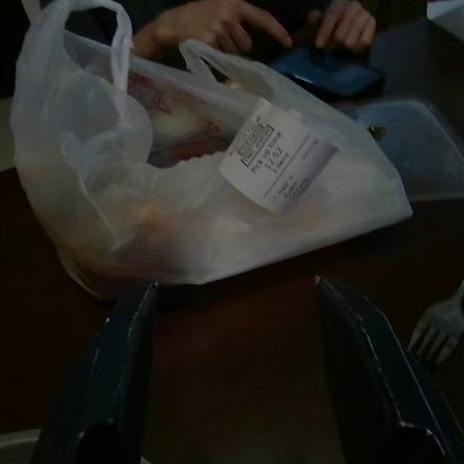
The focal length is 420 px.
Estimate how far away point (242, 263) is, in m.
0.273
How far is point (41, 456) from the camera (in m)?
0.060
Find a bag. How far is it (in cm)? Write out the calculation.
Location: (99, 116)
Edge pixels: (21, 176), (299, 89)
Span in the image = √((299 - 21)² + (176 - 89)²) = 291 px
Actual span ≈ 20.3 cm
Depth = focal length × actual span / span in the image = 420 × 20.3 / 291 = 29.3 cm
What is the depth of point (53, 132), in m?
0.259
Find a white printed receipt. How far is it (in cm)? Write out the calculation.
Location: (276, 156)
Edge pixels: (244, 194), (301, 121)
Span in the image = √((301 - 244)² + (194 - 121)²) = 93 px
Actual span ≈ 5.3 cm
Depth = focal length × actual span / span in the image = 420 × 5.3 / 93 = 23.9 cm
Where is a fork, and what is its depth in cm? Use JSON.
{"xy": [438, 331], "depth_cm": 25.4}
